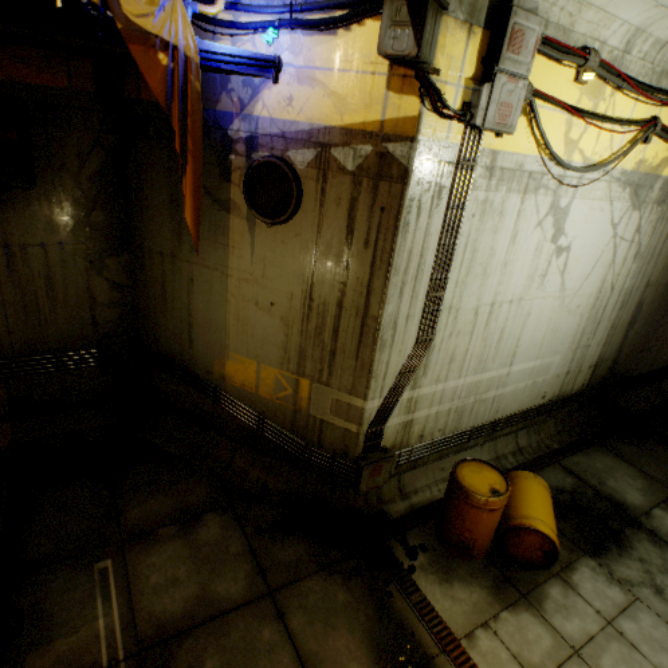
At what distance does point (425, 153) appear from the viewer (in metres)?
4.58

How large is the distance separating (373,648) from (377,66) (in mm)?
6400

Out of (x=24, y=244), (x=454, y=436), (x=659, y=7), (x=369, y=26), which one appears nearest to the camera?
(x=369, y=26)

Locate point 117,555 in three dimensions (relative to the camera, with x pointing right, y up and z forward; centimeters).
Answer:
(-278, -284, 564)

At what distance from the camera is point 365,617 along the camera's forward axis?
5.34 meters

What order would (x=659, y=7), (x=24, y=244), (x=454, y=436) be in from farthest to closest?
1. (x=454, y=436)
2. (x=24, y=244)
3. (x=659, y=7)

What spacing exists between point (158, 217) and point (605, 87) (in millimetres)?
6412

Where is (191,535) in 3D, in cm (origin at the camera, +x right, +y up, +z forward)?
(-196, -277, 603)

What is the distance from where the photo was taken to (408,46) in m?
3.85

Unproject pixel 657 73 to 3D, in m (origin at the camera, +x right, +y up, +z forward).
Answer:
(4.65, 3.74, 5.98)

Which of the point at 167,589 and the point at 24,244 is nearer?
the point at 167,589

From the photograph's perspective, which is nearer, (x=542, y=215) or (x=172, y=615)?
(x=172, y=615)

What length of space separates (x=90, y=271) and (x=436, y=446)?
617cm

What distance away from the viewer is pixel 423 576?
5.93 meters

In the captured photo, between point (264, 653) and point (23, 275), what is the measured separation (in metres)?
5.87

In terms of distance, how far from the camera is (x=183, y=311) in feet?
22.0

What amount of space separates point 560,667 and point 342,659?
255 centimetres

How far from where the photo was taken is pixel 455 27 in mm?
4104

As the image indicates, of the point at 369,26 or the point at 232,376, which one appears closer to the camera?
the point at 369,26

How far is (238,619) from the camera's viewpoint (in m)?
5.14

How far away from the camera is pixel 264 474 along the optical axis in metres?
7.03

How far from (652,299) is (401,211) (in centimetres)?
755

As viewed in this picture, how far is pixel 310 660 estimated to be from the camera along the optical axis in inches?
191
